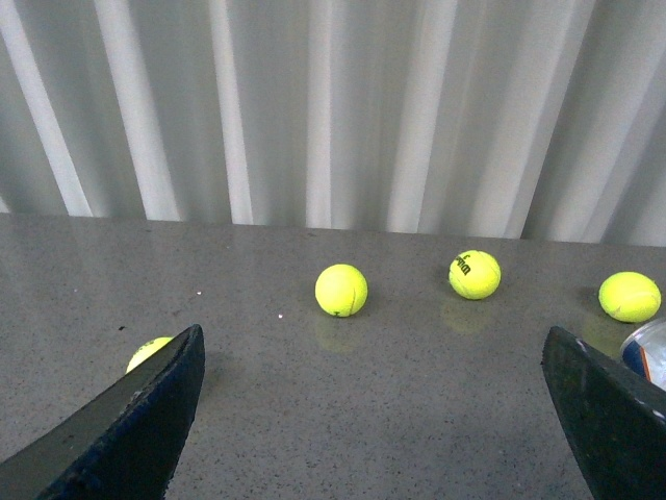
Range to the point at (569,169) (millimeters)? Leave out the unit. 691
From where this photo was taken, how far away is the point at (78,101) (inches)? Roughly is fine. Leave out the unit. 26
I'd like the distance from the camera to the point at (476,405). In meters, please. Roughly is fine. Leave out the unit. 0.43
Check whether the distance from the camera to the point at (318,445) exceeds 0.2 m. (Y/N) Y
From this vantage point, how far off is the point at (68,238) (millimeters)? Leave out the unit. 691
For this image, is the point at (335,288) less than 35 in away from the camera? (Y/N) Y
